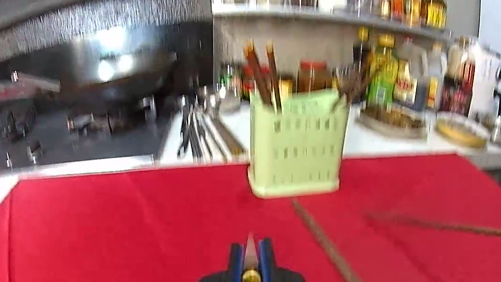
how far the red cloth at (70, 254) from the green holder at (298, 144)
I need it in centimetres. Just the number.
34.2

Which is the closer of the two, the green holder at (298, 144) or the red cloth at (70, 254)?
red cloth

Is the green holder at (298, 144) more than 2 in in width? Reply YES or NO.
YES

